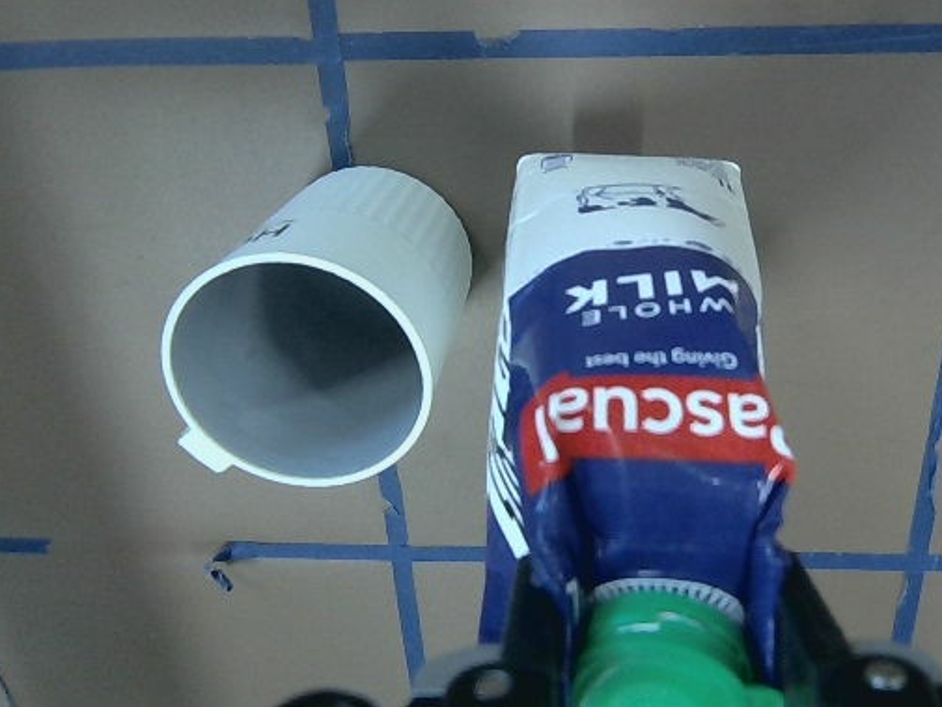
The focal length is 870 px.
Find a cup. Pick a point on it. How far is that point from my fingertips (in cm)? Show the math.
Where the fingertips would meet: pixel (658, 603), depth ~ 16.0 cm
Cup: pixel (303, 347), depth ~ 34.0 cm
Ahead = object depth - fingertip depth = 34.0 - 16.0 = 18.0 cm
Right of the fingertips ~ -12.6 cm
Down from the fingertips ~ -3.5 cm
Distance = sqrt(ahead**2 + right**2 + down**2) = sqrt(18.0**2 + (-12.6)**2 + (-3.5)**2) = 22.2 cm
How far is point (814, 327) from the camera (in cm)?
35.6
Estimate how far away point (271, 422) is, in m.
0.300
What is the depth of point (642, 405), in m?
0.150
